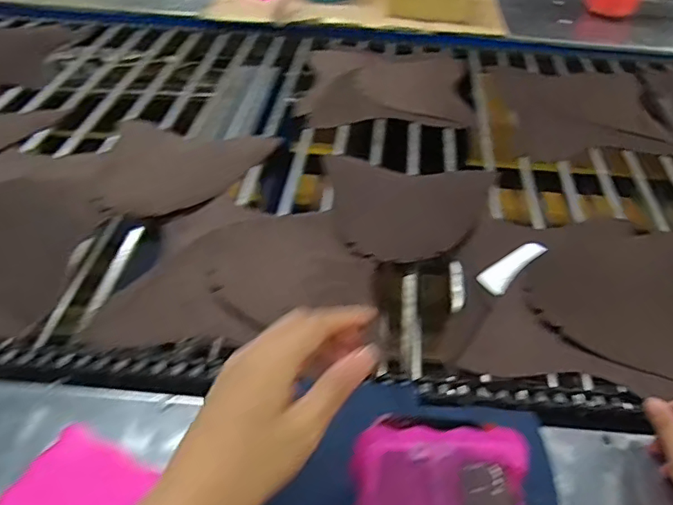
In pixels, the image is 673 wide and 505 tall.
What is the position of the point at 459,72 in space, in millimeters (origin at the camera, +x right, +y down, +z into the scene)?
(237, -346, 1037)

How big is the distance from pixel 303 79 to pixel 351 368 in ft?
2.657

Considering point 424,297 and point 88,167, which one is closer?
point 424,297

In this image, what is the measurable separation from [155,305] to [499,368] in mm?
377

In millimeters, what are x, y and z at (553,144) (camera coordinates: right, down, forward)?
(381, -190, 934)

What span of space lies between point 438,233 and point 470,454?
0.389 metres

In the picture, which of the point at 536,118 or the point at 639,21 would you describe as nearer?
the point at 536,118

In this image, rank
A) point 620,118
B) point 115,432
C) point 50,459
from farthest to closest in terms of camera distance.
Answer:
point 620,118, point 115,432, point 50,459

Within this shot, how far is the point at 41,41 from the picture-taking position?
110.5 centimetres

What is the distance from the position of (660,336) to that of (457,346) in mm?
251

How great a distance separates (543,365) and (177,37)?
0.962 metres

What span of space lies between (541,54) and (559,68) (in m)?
0.054

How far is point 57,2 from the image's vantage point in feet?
4.057

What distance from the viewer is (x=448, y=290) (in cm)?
64.1

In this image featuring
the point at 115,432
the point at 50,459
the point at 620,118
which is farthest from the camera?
the point at 620,118

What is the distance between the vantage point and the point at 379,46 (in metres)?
1.094

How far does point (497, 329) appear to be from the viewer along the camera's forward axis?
0.576 metres

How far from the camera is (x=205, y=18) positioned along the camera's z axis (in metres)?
1.186

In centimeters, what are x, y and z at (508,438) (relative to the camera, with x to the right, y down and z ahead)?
(11.0, 11.9, 34.3)

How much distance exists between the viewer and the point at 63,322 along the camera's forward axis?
61.3cm

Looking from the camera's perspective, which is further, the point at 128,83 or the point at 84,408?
the point at 128,83

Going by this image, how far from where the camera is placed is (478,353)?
0.560m

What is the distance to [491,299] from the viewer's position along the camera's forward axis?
24.02 inches
